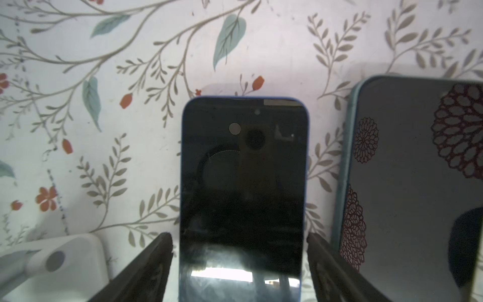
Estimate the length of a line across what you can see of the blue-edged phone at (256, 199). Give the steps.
Physical size ≈ 7.1 cm
Endpoints: (180, 198), (304, 200)
Size in pixels = √((304 - 180)² + (200 - 198)²) = 124 px
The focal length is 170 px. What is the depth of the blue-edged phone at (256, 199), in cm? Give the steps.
Distance from the camera = focal length · physical size / size in pixels = 170 · 7.1 / 124 = 9.7 cm
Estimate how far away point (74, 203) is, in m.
0.113
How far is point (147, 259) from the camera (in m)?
0.072
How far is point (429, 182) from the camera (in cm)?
8.9
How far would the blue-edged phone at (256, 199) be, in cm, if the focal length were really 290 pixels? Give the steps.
Distance from the camera = focal length · physical size / size in pixels = 290 · 7.1 / 124 = 16.6 cm
